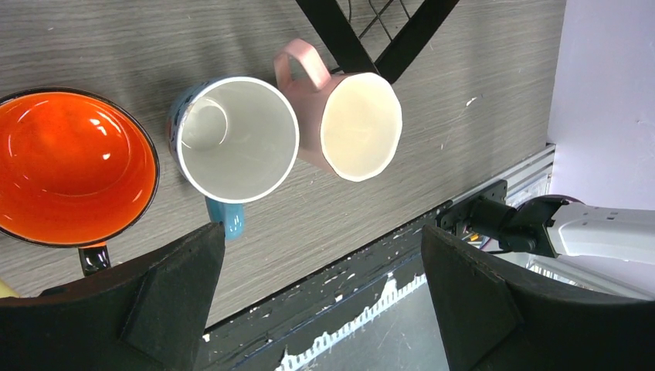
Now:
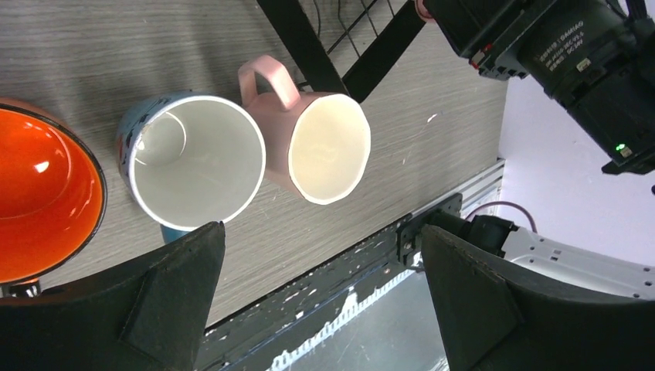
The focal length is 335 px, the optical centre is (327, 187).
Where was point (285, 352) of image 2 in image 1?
[325, 333]
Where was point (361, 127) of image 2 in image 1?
[392, 104]
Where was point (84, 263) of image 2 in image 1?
[142, 238]
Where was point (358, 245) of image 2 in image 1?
[396, 231]
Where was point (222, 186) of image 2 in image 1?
[260, 165]
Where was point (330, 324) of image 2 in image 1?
[370, 309]
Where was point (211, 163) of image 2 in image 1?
[250, 145]
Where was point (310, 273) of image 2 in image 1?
[348, 258]
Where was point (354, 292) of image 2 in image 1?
[393, 278]
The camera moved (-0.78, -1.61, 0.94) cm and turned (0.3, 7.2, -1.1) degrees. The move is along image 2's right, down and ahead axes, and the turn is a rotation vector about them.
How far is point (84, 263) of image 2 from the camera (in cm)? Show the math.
Same point in image 1: (142, 238)
Lens distortion: small
Corrected for the turn = (142, 238) rotated by (-0.3, -7.2, 1.1) degrees = (81, 240)
Parallax in y = 240 - 263 = -23 px
Pixels from centre = 240 - 187 = 53 px
Depth = (focal length × move down - pixels from centre × move ahead) / parallax = (335 × (-1.61) - 53 × 0.94) / (-23) = (-539.35 - 49.82) / (-23) = -589.17 / (-23) = 25.6 cm
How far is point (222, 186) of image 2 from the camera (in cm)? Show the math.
Same point in image 1: (260, 165)
Lens distortion: small
Corrected for the turn = (260, 165) rotated by (-0.3, -7.2, 1.1) degrees = (215, 164)
Parallax in y = 164 - 186 = -22 px
Pixels from centre = 164 - 187 = -23 px
Depth = (focal length × move down - pixels from centre × move ahead) / parallax = (335 × (-1.61) - (-23) × 0.94) / (-22) = (-539.35 - (-21.62)) / (-22) = -517.73 / (-22) = 23.5 cm
